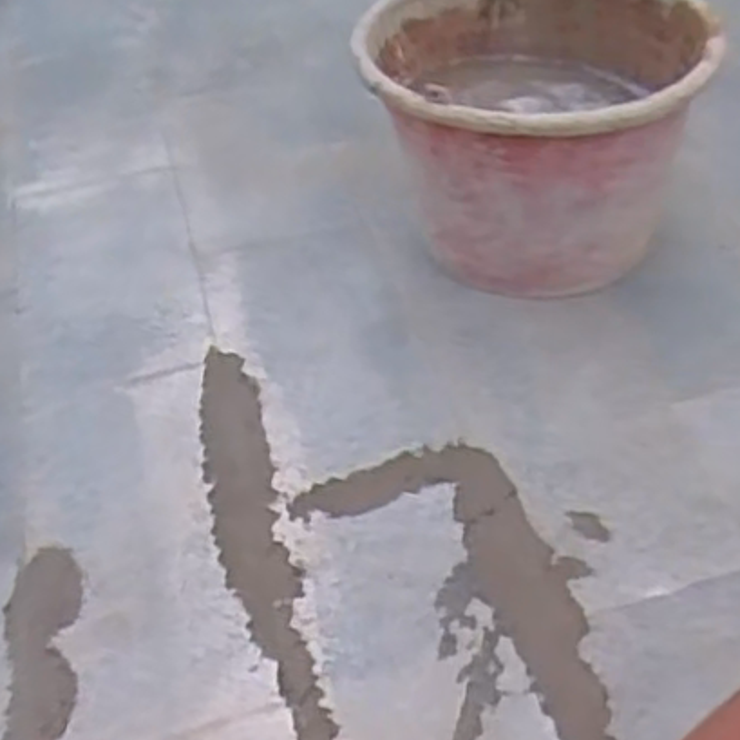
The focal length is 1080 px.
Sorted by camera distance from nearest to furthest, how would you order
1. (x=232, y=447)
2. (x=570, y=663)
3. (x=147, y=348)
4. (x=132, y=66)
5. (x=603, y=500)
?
(x=570, y=663) → (x=603, y=500) → (x=232, y=447) → (x=147, y=348) → (x=132, y=66)

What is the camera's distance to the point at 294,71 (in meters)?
1.299

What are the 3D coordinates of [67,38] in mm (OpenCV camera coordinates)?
(-390, -428, 1407)

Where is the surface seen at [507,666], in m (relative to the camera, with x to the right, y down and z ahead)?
(0.082, 0.176, 0.651)

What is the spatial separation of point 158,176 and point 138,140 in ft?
0.305

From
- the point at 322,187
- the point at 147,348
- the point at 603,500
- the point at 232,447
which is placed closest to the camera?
the point at 603,500

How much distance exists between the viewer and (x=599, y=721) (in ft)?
2.027

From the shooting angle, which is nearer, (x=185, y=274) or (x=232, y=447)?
(x=232, y=447)

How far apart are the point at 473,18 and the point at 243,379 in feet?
1.272

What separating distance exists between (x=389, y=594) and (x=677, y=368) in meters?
0.288

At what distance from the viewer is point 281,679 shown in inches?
26.08

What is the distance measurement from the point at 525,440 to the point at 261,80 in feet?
2.227

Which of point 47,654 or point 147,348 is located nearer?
point 47,654

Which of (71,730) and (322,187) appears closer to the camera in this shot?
(71,730)

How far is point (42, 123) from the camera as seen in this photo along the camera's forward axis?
1.265m

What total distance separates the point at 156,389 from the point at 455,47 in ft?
1.360

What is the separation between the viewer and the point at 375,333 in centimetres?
89.1

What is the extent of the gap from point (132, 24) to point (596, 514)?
102.0 centimetres

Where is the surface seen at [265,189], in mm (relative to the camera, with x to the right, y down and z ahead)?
(-105, -181, 1083)

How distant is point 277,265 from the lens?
0.980 metres

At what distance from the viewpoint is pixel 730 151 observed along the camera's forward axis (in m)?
1.022

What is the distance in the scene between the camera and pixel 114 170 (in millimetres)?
1152

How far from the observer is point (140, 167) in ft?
3.768
